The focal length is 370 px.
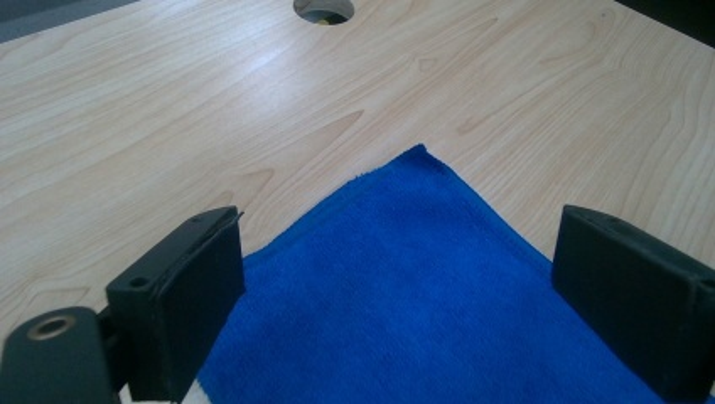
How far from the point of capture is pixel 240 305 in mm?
158

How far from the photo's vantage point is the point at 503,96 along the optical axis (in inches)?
10.22

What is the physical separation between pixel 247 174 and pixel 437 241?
10.7 cm

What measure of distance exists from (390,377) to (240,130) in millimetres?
155

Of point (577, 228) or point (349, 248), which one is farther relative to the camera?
point (349, 248)

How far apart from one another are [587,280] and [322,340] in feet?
0.35

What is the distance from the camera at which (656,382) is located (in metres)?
0.07

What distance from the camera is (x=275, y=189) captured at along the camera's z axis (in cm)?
19.5

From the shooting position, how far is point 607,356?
165 mm

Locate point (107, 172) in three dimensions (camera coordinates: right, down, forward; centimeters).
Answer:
(-13.0, -1.5, 18.9)

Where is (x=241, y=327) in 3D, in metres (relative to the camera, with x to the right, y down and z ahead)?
(-0.049, 0.052, 0.153)

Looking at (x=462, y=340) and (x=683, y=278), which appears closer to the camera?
(x=683, y=278)

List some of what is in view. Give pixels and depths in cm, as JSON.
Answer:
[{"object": "cloth", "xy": [405, 320], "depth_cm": 16.3}]

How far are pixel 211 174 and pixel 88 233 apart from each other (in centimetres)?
6.2

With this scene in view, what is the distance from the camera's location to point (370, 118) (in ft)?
0.76

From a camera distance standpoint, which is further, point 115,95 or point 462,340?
point 115,95

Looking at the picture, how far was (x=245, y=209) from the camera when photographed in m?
0.19

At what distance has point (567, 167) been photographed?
22.9 centimetres
